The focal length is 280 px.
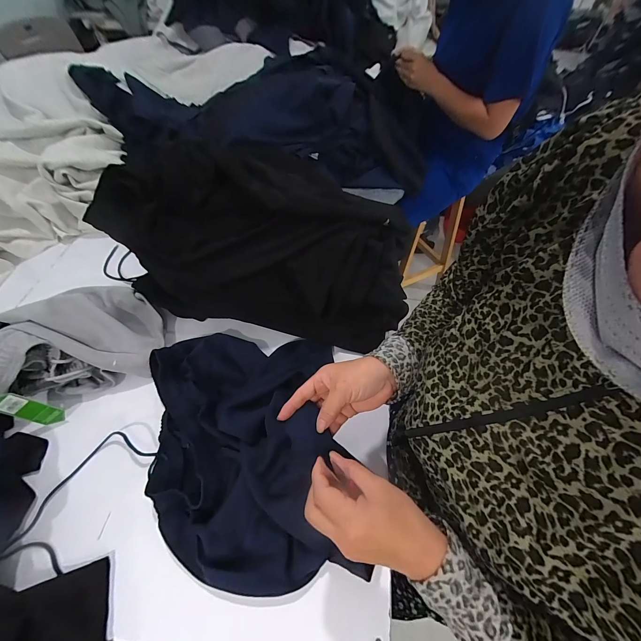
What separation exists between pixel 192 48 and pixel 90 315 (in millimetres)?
1103

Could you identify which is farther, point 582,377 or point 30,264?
point 30,264

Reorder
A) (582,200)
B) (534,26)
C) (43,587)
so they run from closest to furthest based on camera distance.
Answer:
1. (582,200)
2. (43,587)
3. (534,26)

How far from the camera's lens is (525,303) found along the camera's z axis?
0.757 ft

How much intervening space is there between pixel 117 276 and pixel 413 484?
732mm

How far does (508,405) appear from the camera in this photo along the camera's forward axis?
0.23 meters

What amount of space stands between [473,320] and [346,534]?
0.739 feet

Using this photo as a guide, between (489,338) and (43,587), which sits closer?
(489,338)

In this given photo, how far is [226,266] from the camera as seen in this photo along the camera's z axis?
47.6 cm

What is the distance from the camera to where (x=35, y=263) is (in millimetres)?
676

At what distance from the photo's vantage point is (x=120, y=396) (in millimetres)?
499

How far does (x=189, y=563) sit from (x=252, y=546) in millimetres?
83

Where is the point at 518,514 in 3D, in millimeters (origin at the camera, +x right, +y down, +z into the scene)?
(150, 147, 212)

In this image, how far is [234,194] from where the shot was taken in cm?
44.1

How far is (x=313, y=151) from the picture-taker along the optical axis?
681 millimetres

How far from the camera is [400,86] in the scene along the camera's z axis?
86.3cm

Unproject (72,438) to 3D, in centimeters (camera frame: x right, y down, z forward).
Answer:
(-41.2, 19.7, 46.5)

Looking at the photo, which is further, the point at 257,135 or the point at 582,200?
the point at 257,135

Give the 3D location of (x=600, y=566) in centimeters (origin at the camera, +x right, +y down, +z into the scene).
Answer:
(17.1, 15.0, 17.1)

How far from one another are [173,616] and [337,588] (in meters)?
0.21

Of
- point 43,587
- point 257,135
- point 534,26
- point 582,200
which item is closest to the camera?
point 582,200

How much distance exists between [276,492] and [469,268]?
369mm

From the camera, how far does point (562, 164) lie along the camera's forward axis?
207 mm
